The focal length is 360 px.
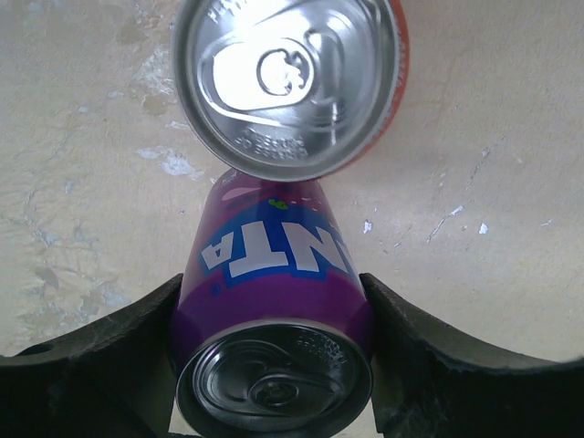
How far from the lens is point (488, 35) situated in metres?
0.17

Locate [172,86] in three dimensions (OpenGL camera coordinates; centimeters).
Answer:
(-7.0, 7.6, -19.7)

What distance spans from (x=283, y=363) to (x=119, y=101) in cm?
18.2

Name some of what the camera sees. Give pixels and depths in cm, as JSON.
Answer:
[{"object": "purple can", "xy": [275, 275], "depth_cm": 9.5}, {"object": "orange can", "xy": [292, 82], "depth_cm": 8.5}]

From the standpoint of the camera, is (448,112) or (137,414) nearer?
(137,414)

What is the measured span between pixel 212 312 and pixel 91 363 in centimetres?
3.1

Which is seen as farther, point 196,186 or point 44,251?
point 44,251

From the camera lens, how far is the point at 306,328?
89mm

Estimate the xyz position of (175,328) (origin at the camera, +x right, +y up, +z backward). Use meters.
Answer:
(-0.035, -0.030, -0.102)

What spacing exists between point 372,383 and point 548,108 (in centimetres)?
17.7

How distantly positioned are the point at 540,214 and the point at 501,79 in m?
0.09

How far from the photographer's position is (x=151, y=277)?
253 millimetres

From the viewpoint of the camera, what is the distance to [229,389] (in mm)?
97

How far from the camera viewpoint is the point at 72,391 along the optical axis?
6.1 cm

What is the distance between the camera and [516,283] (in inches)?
9.14

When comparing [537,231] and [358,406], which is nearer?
[358,406]

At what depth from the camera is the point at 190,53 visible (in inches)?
3.38

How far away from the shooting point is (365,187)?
0.699 feet
